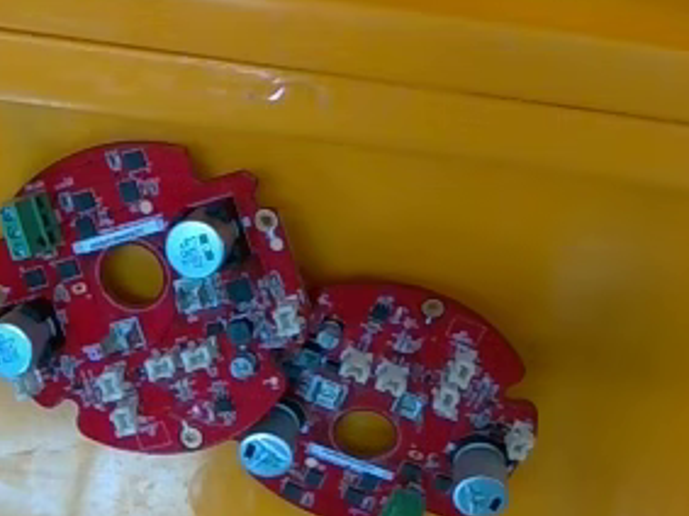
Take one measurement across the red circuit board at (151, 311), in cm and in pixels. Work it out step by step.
Real size ≈ 9.2 cm
Edge pixels: (93, 150), (201, 447)
Size in pixels = √((201 − 93)² + (447 − 150)²) = 316 px
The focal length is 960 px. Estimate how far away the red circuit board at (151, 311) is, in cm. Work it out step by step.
Depth = focal length × real size ÷ size in pixels = 960 × 9.2 ÷ 316 = 27.9 cm
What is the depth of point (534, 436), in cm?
28.1
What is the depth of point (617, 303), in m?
0.285
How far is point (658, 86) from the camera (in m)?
0.199
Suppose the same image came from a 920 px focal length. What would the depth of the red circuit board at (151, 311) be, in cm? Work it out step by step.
Depth = focal length × real size ÷ size in pixels = 920 × 9.2 ÷ 316 = 26.8 cm
